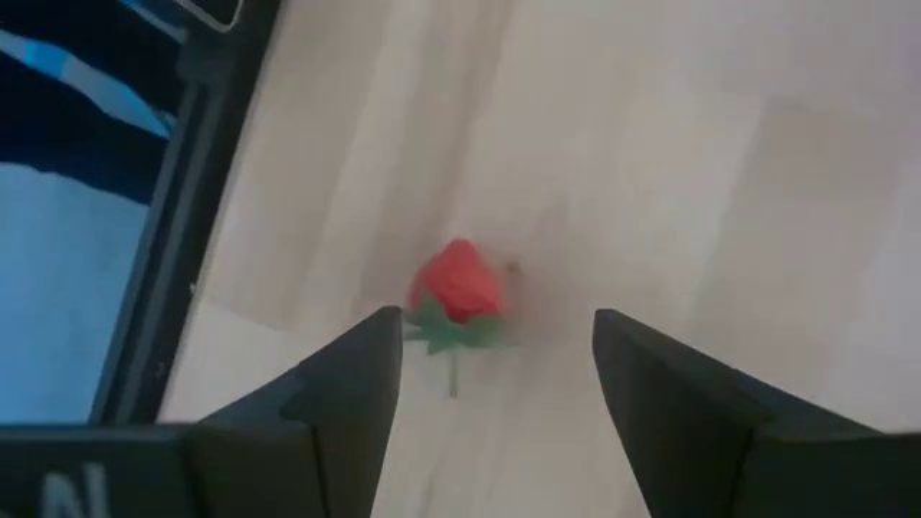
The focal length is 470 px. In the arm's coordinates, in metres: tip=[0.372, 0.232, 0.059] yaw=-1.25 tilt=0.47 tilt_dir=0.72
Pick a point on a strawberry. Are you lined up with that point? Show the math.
Strawberry: pixel (458, 282)
Spot straight below the gripper: (522, 317)
Offset right in the picture ≈ -0.022 m
Offset up in the picture ≈ 0.013 m
Picture right, in the arm's axes = (cos(yaw), sin(yaw)) = (cos(-1.25), sin(-1.25)) = (0.315, -0.949)
Picture up, in the arm's axes = (-sin(yaw), cos(yaw)) = (0.949, 0.315)
Move = offset right × picture right + offset up × picture up = -0.022 × (0.315, -0.949) + 0.013 × (0.949, 0.315) = (0.005, 0.025) m
Target = tip + move = (0.372, 0.232) + (0.005, 0.025) = (0.377, 0.257) m
Distance to move = √(0.005² + 0.025²) = 0.025 m
Lined up (within 0.02 m)? 0.025 ≥ 0.02, so no
